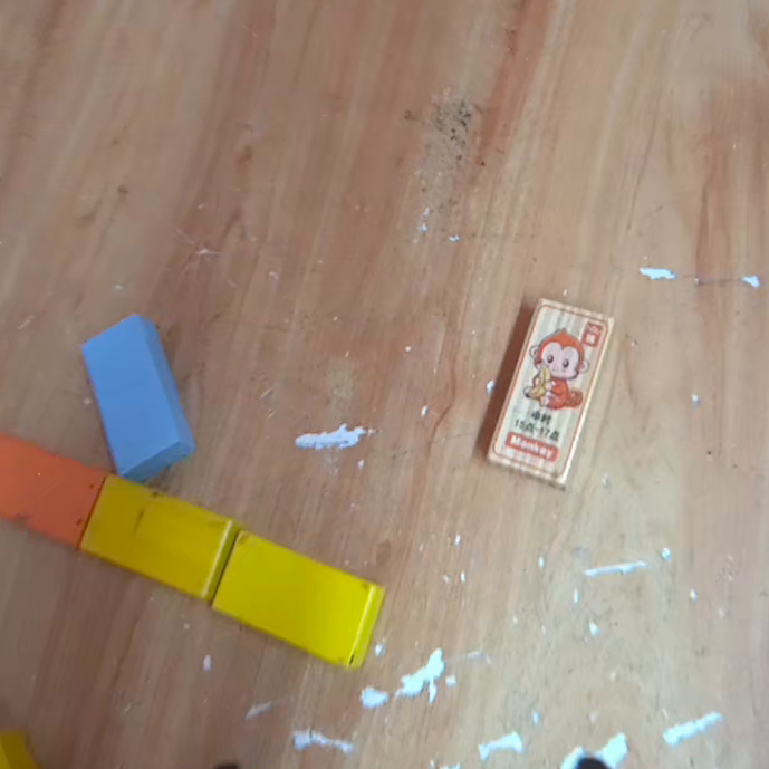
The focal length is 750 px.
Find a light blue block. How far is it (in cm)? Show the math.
Pixel: (130, 371)
Edge pixels: (115, 325), (159, 471)
Size in pixels = √((159 − 115)² + (471 − 325)²) = 152 px
Actual size ≈ 6.5 cm
Depth = focal length × actual size / size in pixels = 750 × 6.5 / 152 = 32.1 cm
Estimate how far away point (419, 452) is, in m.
0.29
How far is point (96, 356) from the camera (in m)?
0.32
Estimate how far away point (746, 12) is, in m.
0.32
